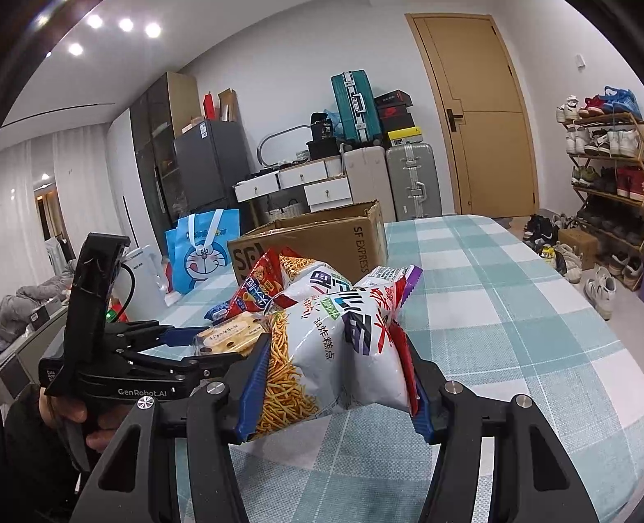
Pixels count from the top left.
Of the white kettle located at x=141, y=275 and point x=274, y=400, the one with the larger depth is the white kettle located at x=141, y=275.
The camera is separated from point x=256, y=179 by 7.7 ft.
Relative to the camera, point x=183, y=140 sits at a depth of 6.9 ft.
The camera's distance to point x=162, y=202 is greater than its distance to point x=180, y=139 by 1.5 ft.
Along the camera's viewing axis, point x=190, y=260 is 2.5 ft out.
